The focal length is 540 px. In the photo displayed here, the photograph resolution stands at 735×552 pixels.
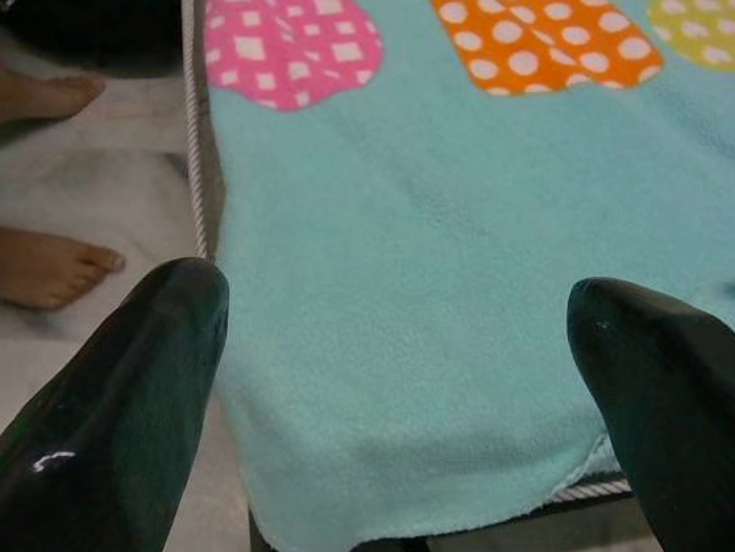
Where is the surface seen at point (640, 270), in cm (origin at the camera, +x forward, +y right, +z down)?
(27.2, 14.0, -0.3)

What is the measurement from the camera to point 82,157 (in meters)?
0.824

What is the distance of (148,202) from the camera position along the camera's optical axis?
0.794 m

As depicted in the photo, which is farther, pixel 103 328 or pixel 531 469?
pixel 531 469

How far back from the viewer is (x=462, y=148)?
0.306 meters

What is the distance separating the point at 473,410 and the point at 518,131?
173 mm

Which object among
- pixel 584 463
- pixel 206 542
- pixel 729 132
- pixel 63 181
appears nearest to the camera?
pixel 584 463

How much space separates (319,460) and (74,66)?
3.023ft

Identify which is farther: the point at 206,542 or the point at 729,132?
the point at 206,542

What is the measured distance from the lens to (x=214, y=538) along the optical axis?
1.883 ft

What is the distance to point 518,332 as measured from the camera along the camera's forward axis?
0.251m

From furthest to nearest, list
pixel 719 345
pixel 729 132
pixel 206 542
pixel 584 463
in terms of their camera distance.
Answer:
pixel 206 542 → pixel 729 132 → pixel 584 463 → pixel 719 345

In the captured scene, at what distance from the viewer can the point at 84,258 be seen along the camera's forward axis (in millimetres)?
695

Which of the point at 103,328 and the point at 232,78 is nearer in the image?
the point at 103,328

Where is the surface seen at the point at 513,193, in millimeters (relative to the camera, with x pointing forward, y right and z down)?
(292, 80, -46)

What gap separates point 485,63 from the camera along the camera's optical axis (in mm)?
344

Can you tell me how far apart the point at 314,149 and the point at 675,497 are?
9.95 inches

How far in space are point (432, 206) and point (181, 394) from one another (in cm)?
22.1

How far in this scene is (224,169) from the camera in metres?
0.277

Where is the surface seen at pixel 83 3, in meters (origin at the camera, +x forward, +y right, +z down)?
(0.797, -0.433, -0.416)

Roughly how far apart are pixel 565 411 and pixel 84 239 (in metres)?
0.733

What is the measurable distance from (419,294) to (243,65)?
0.178m

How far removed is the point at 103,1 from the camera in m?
0.783
